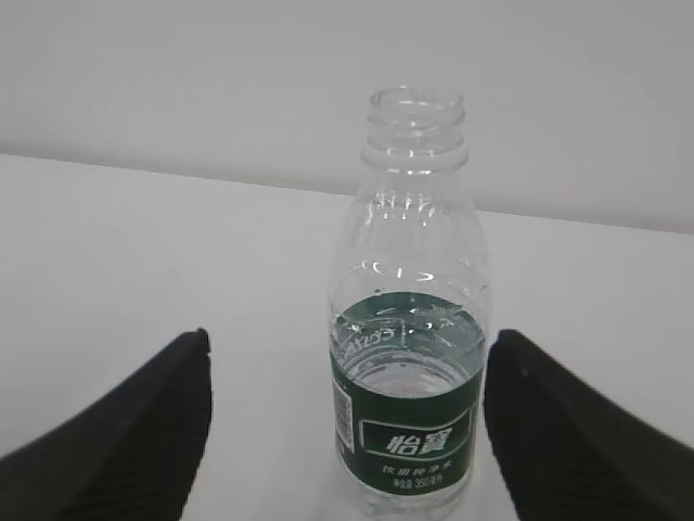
Still short of the bottle at (411, 327) after the jaws advance 2 cm straight ahead? (Y/N)
Y.
The bottle at (411, 327) — left of the gripper or not? (Y/N)
N.
